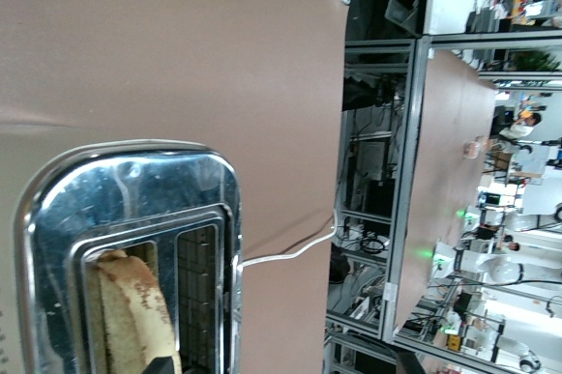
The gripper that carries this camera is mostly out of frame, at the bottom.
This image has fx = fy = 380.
**Question:** Is the bread within 4 centimetres of the gripper's line of approach?
**Answer:** no

**Question:** Along the approach direction, how far must the gripper still advance to reach the bread?
**Answer:** 2.9 centimetres

